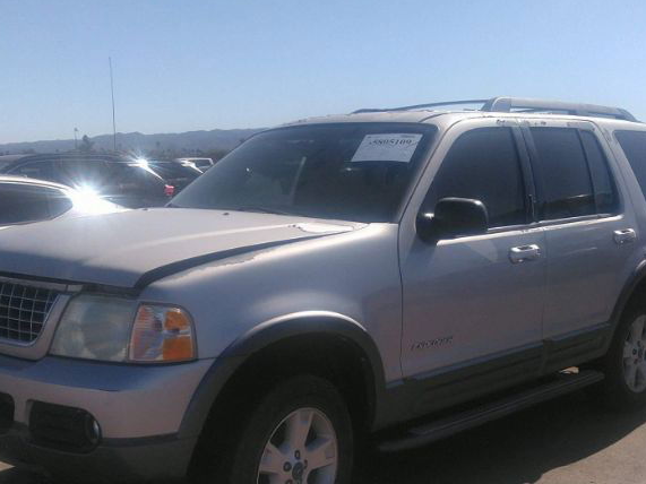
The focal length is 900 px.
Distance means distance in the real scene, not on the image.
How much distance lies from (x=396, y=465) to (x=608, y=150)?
2482 mm

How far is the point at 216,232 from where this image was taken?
4.05 m

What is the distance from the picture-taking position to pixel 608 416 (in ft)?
19.9

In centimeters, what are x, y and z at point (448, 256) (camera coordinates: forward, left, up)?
(444, -62, -7)

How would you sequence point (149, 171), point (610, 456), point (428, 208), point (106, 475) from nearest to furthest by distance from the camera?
point (106, 475) → point (428, 208) → point (610, 456) → point (149, 171)

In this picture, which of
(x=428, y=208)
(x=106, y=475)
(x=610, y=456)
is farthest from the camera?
(x=610, y=456)

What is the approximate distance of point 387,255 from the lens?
13.6ft

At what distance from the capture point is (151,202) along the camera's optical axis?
13226mm

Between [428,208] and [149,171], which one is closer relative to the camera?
[428,208]

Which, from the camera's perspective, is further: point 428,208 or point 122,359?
point 428,208

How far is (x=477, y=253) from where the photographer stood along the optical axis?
15.1ft

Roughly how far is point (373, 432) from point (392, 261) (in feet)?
2.66

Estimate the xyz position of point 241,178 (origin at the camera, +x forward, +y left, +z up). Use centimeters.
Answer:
(520, 47, 37)

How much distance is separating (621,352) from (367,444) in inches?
92.6

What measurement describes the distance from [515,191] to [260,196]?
4.68 feet

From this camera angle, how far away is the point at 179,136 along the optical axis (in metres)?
60.8

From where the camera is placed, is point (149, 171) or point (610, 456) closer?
point (610, 456)

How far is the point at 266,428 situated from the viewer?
357 centimetres

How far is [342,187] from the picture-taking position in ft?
15.3

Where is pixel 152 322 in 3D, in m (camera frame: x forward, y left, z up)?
(3.37, 0.64, -0.31)

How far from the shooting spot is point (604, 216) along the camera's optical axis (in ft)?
18.6

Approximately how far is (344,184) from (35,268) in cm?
167

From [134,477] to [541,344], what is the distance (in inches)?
105
